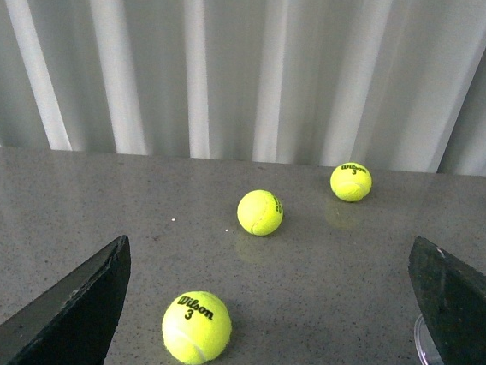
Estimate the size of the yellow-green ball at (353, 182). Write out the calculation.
Physical size: about 6.8 cm
Opposite edges: (330, 182), (371, 182)
Apparent size = 371 - 330 = 41 px
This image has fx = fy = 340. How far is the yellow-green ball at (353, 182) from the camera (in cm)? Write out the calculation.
Depth = focal length * physical size / apparent size = 340 * 6.8 / 41 = 56.4 cm
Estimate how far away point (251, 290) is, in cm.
42.2
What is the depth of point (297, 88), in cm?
62.9
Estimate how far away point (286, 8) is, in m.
0.548
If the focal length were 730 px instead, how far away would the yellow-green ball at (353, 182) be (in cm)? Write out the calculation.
Depth = focal length * physical size / apparent size = 730 * 6.8 / 41 = 121.1 cm
